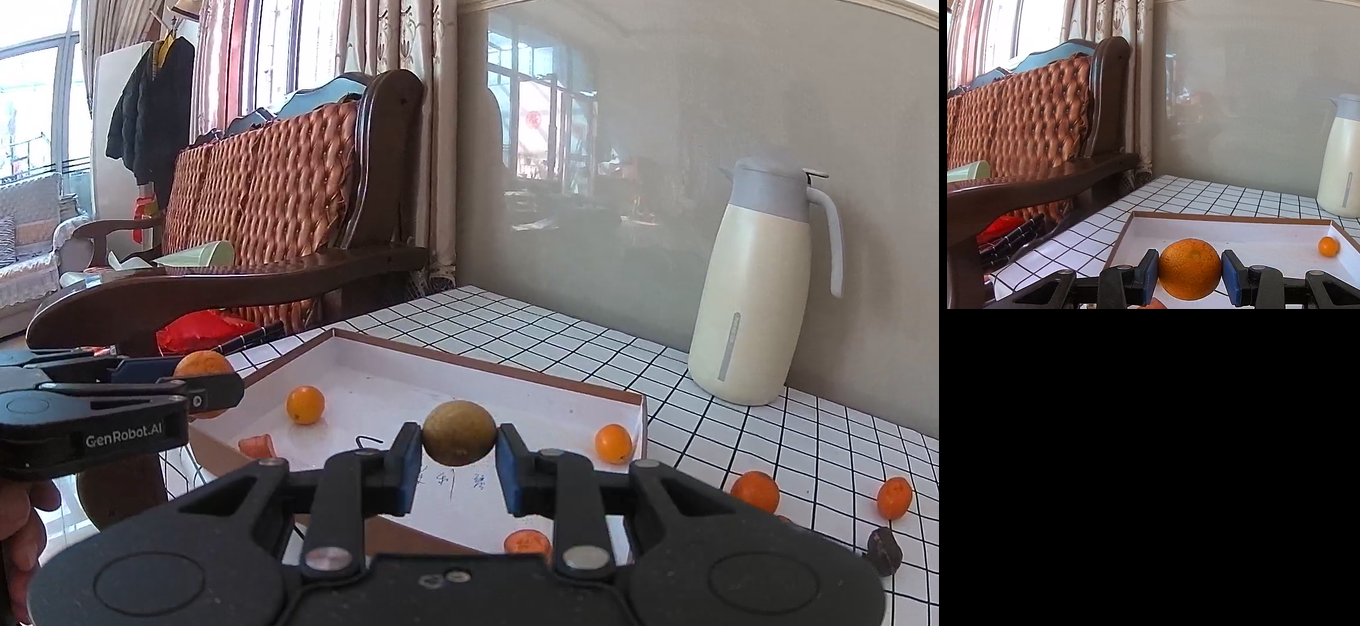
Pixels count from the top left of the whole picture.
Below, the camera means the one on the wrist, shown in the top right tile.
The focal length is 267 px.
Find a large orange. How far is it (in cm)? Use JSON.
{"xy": [1190, 269], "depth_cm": 13.5}
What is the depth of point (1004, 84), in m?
0.760
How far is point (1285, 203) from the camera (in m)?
0.596
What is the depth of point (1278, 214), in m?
0.536
